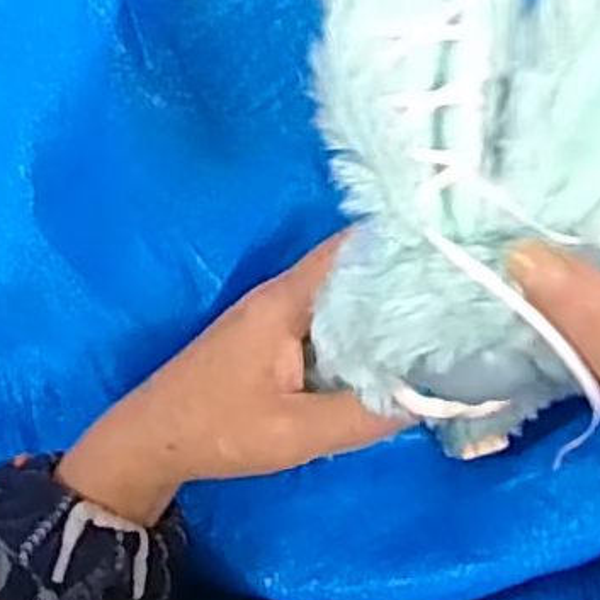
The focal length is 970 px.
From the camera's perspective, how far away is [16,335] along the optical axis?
41.2 centimetres

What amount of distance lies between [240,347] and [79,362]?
0.102 metres

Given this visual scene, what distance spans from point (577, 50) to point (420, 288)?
76mm

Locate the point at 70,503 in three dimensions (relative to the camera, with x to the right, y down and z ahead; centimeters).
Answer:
(-8.3, 7.4, 34.2)

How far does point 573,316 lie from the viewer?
27.9 centimetres

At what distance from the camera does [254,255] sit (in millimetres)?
425

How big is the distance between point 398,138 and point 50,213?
157 mm

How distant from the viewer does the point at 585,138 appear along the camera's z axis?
27.5 cm

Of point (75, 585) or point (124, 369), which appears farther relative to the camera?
point (124, 369)

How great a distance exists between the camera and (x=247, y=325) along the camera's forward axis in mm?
344

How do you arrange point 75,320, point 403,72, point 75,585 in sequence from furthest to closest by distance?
point 75,320 → point 75,585 → point 403,72

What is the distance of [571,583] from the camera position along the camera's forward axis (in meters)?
0.397

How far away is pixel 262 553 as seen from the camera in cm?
39.5

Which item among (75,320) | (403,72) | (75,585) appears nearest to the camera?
(403,72)

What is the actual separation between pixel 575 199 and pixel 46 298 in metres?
0.209

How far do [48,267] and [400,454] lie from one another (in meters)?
0.166

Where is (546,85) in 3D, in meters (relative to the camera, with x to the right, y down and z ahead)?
(0.064, -0.055, 0.267)

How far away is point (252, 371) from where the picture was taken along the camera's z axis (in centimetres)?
33.9

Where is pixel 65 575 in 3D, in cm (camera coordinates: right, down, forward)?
(-8.1, 9.6, 32.6)

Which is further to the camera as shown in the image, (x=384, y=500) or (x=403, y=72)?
(x=384, y=500)

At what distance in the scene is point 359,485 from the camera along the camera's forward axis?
16.17 inches

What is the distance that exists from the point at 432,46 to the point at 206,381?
139 mm

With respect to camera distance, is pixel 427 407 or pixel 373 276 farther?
pixel 427 407
